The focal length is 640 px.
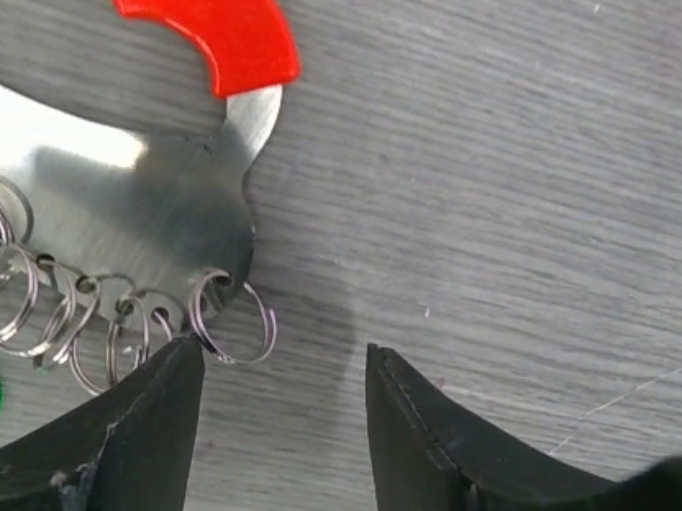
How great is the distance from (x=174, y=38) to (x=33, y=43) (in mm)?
30

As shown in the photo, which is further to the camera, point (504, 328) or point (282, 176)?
point (504, 328)

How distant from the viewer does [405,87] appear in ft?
0.503

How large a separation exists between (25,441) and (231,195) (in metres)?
0.078

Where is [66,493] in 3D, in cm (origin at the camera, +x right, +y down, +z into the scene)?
(-2.7, 2.4, 6.1)

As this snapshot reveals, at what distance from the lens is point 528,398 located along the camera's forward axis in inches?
7.05

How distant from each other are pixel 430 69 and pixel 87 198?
8.5cm

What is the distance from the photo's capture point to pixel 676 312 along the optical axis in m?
0.184

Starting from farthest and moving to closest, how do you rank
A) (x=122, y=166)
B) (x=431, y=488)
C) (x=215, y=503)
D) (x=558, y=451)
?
(x=558, y=451), (x=215, y=503), (x=122, y=166), (x=431, y=488)

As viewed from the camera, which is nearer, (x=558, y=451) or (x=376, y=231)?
(x=376, y=231)

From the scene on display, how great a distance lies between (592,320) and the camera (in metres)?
0.178

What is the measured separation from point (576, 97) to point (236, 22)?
85 mm

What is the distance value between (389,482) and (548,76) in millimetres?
105

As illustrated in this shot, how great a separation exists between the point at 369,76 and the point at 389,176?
0.024 metres

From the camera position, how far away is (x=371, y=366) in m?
0.137

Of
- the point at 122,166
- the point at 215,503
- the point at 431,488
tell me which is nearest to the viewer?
the point at 431,488

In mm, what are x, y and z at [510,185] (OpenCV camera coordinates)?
(42, -17, 165)

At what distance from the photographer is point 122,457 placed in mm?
80

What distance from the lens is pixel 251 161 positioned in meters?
0.148

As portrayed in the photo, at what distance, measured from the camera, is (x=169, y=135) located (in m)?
0.143

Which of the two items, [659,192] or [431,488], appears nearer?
[431,488]

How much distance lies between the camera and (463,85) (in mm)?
156

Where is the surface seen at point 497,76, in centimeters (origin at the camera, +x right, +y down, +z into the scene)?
(3.7, -4.3, 15.8)
